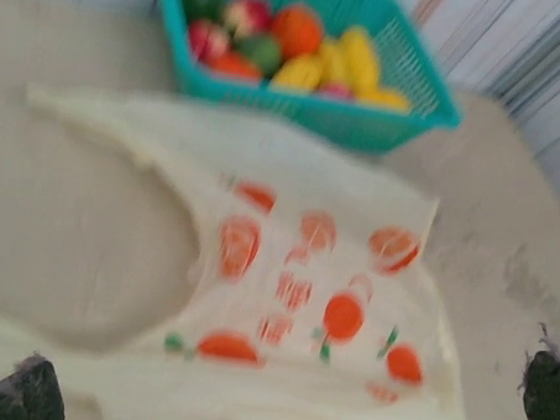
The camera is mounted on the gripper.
Prompt: Which is the closer of the two, point [62, 59] or point [74, 376]?
Response: Between point [62, 59] and point [74, 376], the one that comes first in depth is point [74, 376].

Prompt: Compute the norm of the vector from point [547, 278] to point [357, 341]. (Unit: centimeters)
Response: In the real scene, point [547, 278] and point [357, 341] are separated by 37.0cm, point to point.

Prompt: Tell me the distance from the viewpoint to point [172, 94]. (Unit: centimeters)
Response: Relative to the camera, point [172, 94] sits at a depth of 53.6cm.

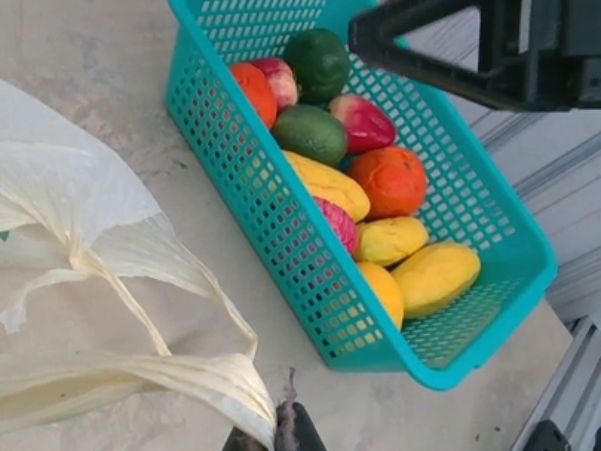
Prompt: Which is the closer of the two, point [282, 86] or point [333, 278]?
Response: Between point [282, 86] and point [333, 278], the one that comes first in depth is point [333, 278].

Prompt: Compute the norm of the vector from point [333, 278] to point [548, 18]. (Unit: centimeters)
Response: In the real scene, point [333, 278] and point [548, 18] are separated by 22.4cm, point to point.

Prompt: Tell me the distance from the viewpoint to point [172, 209]. (Unit: centimeters)
Response: Relative to the camera, point [172, 209] sits at a depth of 44.9cm.

